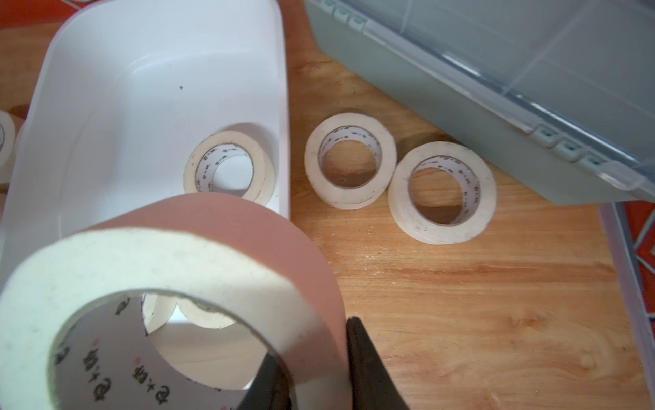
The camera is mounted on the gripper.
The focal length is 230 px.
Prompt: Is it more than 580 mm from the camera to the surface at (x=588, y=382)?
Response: no

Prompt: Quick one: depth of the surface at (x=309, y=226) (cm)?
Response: 31.9 cm from the camera.

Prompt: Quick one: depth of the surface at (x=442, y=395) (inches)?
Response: Its depth is about 10.4 in.

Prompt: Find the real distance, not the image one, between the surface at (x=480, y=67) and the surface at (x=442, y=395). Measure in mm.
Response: My estimate is 331 mm.

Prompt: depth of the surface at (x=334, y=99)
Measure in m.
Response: I'd say 0.354 m.

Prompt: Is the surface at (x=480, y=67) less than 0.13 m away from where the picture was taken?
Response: no

